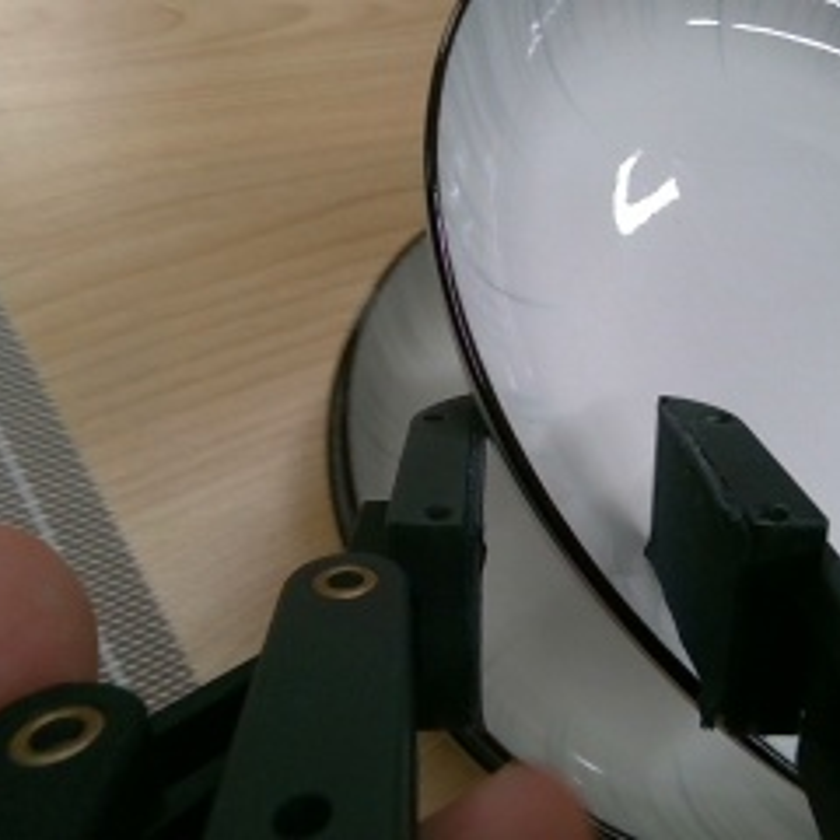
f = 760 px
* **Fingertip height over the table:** 8.2 centimeters
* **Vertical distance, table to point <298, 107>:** 0.0 centimeters
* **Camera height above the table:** 16.9 centimeters
